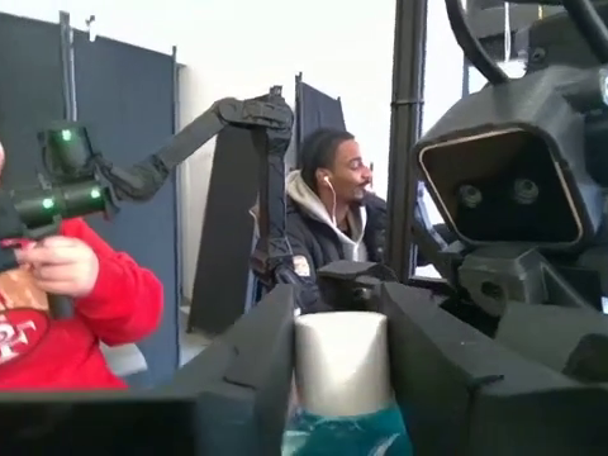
> Say the depth of the surface at (222, 319).
~9.4 feet
> Say the depth of the surface at (416, 52).
~1.7 feet
> Estimate the distance between the camera and the surface at (104, 81).
~6.7 feet
> Estimate how far from the lens the surface at (390, 402) is.
~0.3 feet
> For this image, is the surface at (293, 58) less than 5 feet away from the camera? (Y/N)
N
> please estimate depth for the surface at (503, 290)
~0.4 feet
> Estimate how far from the lens the surface at (290, 74) is.
~9.8 feet
